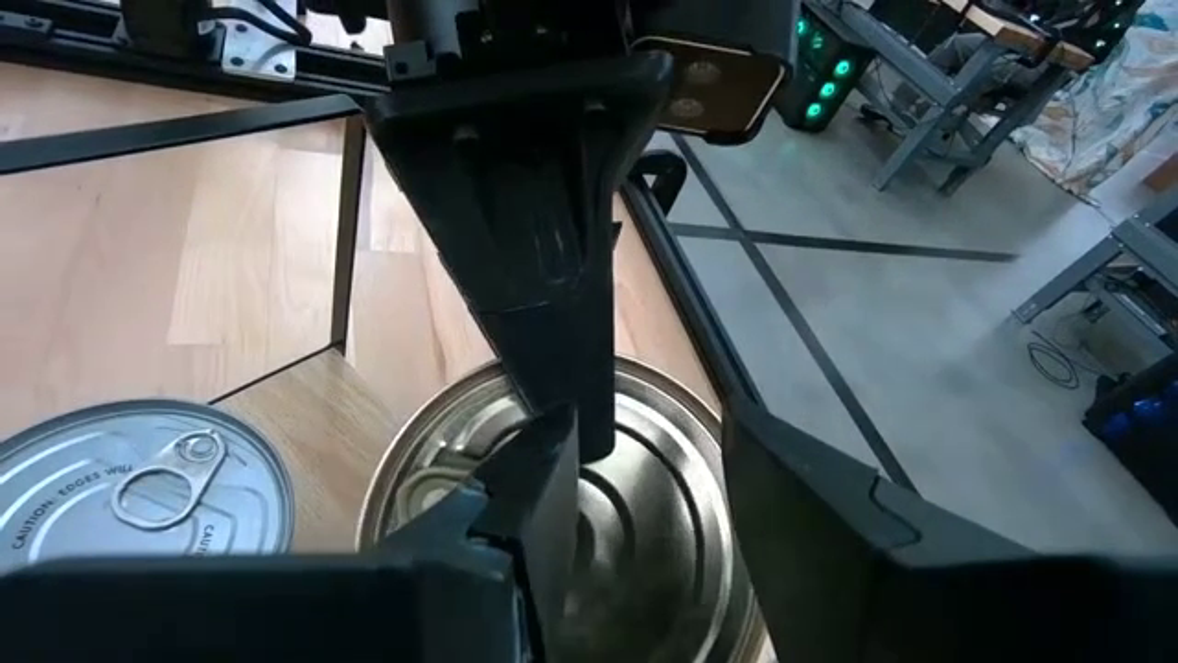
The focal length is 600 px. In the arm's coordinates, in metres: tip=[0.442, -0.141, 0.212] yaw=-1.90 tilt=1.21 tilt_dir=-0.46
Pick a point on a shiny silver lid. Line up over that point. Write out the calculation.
Shiny silver lid: at (140, 477)
Spot straight below the gripper: below the image
Gap right in the image ≈ -0.113 m
Gap up in the image ≈ 0.032 m
Image right, in the arm's axes = (cos(yaw), sin(yaw)) = (cos(-1.90), sin(-1.90)) = (-0.323, -0.946)
Image up, in the arm's axes = (-sin(yaw), cos(yaw)) = (0.946, -0.323)
Move = gap right × image right + gap up × image up = -0.113 × (-0.323, -0.946) + 0.032 × (0.946, -0.323) = (0.067, 0.097) m
Target = tip + move = (0.442, -0.141) + (0.067, 0.097) = (0.509, -0.044) m
Distance to move = √(0.067² + 0.097²) = 0.118 m
Lined up before the move (within 0.02 m)? 0.118 ≥ 0.02, so no
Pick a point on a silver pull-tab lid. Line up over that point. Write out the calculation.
Silver pull-tab lid: at (190, 459)
Spot straight below the gripper: below the image
Gap right in the image ≈ -0.104 m
Gap up in the image ≈ 0.041 m
Image right, in the arm's axes = (cos(yaw), sin(yaw)) = (cos(-1.90), sin(-1.90)) = (-0.323, -0.946)
Image up, in the arm's axes = (-sin(yaw), cos(yaw)) = (0.946, -0.323)
Move = gap right × image right + gap up × image up = -0.104 × (-0.323, -0.946) + 0.041 × (0.946, -0.323) = (0.072, 0.085) m
Target = tip + move = (0.442, -0.141) + (0.072, 0.085) = (0.514, -0.056) m
Distance to move = √(0.072² + 0.085²) = 0.111 m
Lined up before the move (within 0.02 m)? 0.111 ≥ 0.02, so no
